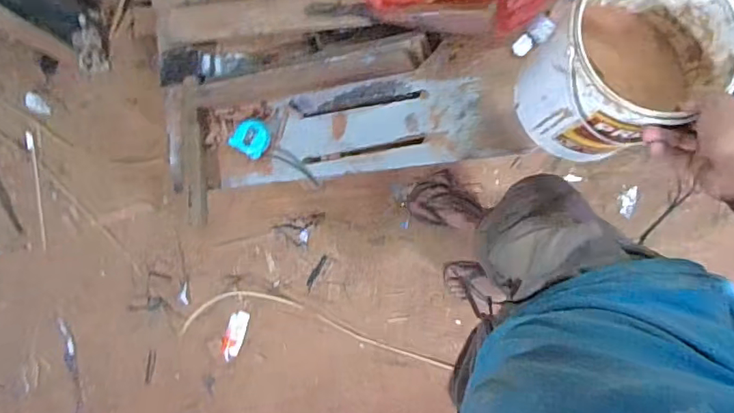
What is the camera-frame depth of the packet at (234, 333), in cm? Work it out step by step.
Opposite edges: (243, 310), (226, 361)
Physical size parallel to the image plane: about 16.8 cm
Apparent size = sqrt((243 - 226)^2 + (361 - 310)^2) = 54 px
Focal length: about 520 px
Depth = focal length * physical size / apparent size = 520 * 16.8 / 54 = 161.8 cm
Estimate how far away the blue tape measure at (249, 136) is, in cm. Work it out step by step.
Opposite edges: (263, 120), (241, 153)
Physical size parallel to the image plane: about 7.5 cm
Apparent size = sqrt((263 - 241)^2 + (153 - 120)^2) = 40 px
Depth = focal length * physical size / apparent size = 520 * 7.5 / 40 = 97.5 cm
